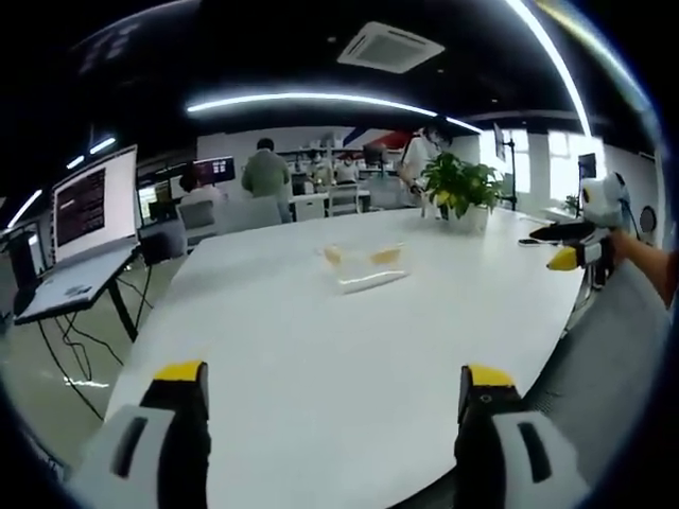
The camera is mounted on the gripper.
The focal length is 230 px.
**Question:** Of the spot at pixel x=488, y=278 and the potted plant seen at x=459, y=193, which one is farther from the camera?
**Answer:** the potted plant seen at x=459, y=193

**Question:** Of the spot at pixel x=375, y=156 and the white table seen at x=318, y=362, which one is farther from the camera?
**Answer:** the spot at pixel x=375, y=156

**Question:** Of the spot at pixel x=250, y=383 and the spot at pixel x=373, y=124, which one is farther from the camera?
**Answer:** the spot at pixel x=373, y=124

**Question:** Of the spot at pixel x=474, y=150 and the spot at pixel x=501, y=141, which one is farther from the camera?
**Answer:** the spot at pixel x=474, y=150

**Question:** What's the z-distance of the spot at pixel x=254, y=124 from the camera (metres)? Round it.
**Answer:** 4.8 metres

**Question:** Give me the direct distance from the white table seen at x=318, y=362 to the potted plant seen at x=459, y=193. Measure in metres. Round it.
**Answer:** 0.8 metres

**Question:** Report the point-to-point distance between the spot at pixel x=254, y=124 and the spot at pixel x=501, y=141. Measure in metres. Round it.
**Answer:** 5.5 metres

